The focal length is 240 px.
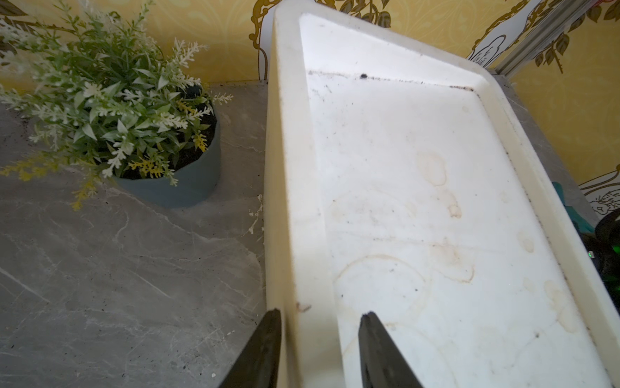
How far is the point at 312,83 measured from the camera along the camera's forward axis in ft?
0.516

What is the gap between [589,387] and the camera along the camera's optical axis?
0.125m

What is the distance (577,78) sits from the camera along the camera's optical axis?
22.33 inches

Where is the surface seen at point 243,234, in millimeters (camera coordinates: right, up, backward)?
(-100, -56, -360)

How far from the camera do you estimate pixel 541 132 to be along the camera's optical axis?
0.608 meters

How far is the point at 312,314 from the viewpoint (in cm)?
7.6

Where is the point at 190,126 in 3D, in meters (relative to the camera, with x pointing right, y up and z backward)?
(-0.121, 0.064, -0.243)

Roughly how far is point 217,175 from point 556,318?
1.193ft

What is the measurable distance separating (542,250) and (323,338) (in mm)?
169

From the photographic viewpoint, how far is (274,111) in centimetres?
12.6

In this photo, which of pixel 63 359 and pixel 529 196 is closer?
pixel 529 196

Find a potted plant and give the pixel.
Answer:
(123, 107)

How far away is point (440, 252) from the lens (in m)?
0.134

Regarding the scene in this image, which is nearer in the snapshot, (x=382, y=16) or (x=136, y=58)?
(x=136, y=58)

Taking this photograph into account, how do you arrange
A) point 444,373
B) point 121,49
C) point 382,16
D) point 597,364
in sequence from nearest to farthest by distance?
point 444,373 < point 597,364 < point 121,49 < point 382,16

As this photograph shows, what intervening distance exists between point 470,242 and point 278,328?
124 millimetres

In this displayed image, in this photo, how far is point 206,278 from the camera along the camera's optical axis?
12.93 inches

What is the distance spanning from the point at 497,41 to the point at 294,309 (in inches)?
32.87
